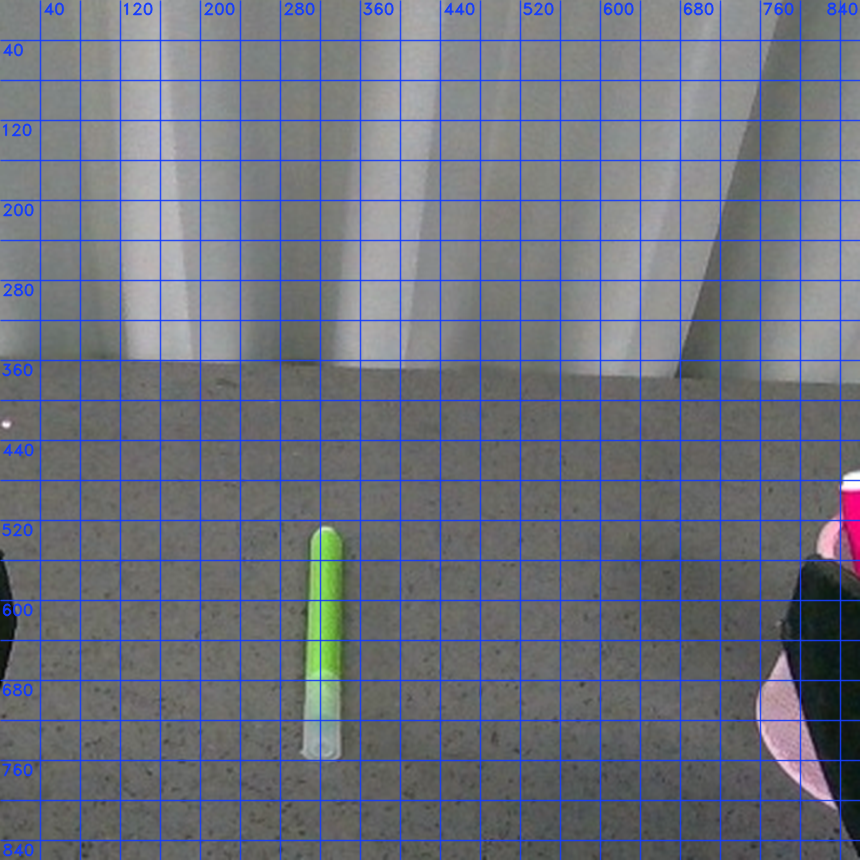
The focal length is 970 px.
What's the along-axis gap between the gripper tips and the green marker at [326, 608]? 268 mm
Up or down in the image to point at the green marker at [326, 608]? down
